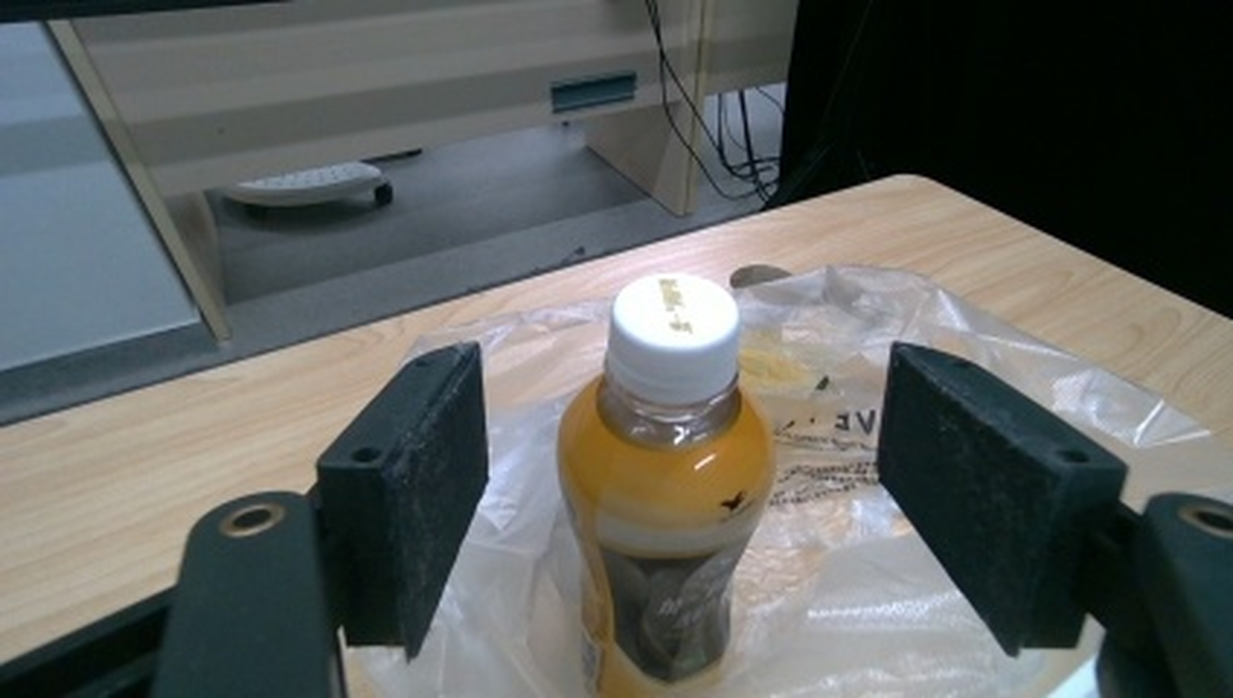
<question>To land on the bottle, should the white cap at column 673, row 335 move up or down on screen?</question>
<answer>down</answer>
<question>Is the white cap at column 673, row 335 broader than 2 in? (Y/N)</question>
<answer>N.</answer>
